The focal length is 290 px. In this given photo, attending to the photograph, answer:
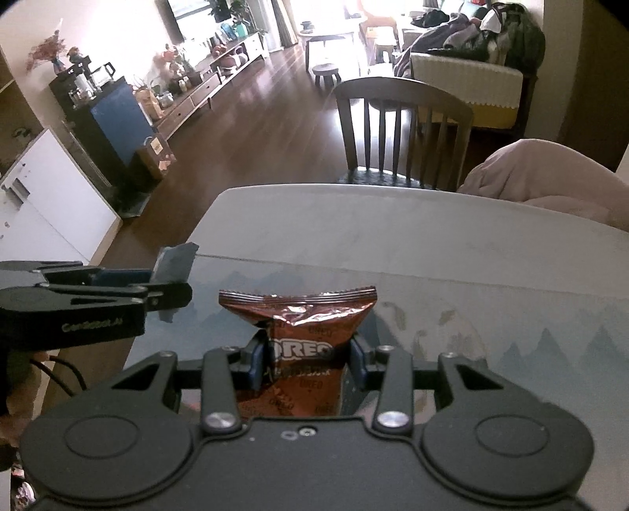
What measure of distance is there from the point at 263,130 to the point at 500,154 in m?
1.985

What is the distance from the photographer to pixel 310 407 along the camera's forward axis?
120 mm

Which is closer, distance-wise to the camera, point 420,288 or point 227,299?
point 227,299

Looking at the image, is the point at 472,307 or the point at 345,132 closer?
the point at 472,307

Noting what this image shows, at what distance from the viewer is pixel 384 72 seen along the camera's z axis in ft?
7.148

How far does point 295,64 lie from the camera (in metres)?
3.087

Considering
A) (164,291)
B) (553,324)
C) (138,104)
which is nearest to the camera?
(164,291)

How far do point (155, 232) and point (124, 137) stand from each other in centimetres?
79.5

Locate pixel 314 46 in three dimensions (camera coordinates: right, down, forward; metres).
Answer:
(0.055, -2.507, 2.627)

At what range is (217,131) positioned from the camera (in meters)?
2.340

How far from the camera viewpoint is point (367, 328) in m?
0.379

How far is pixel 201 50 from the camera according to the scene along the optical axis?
257.4 centimetres

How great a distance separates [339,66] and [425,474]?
346.8 cm

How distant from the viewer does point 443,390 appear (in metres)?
0.074

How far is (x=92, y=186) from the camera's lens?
154.2 centimetres

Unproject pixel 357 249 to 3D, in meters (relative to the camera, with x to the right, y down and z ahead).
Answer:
(0.074, -0.029, 0.450)

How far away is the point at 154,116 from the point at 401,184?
2.145m

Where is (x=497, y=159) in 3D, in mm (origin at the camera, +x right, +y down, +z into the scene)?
(466, -270, 582)

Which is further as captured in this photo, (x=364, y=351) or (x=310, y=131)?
(x=310, y=131)

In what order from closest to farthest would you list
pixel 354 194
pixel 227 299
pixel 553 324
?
pixel 227 299 < pixel 553 324 < pixel 354 194

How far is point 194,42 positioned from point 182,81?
0.817 m

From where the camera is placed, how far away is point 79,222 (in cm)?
148.6

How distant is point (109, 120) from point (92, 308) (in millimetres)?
2165
